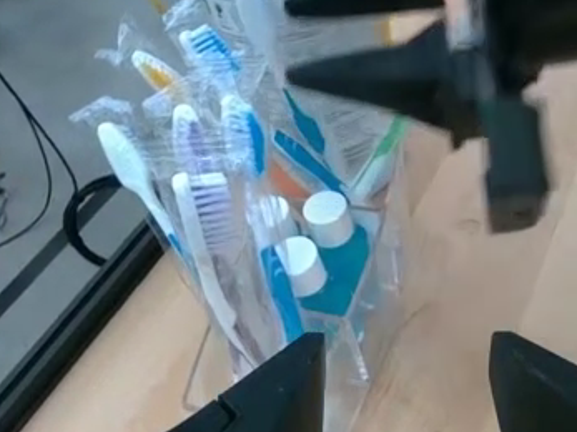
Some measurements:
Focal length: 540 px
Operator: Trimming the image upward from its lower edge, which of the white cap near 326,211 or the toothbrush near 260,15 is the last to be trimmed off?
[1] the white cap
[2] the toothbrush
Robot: 2
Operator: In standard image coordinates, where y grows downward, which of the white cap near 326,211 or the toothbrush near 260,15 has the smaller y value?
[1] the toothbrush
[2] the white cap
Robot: 1
